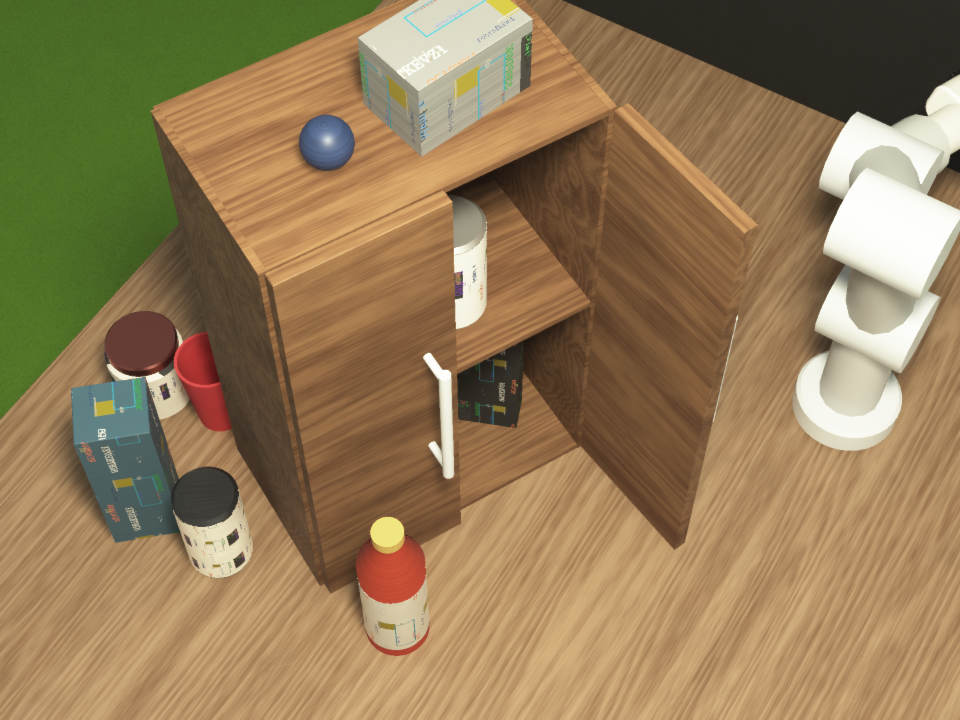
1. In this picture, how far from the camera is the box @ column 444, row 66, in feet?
~3.9 ft
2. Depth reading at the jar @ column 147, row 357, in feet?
~5.5 ft
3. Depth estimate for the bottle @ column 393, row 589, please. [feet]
~4.8 ft
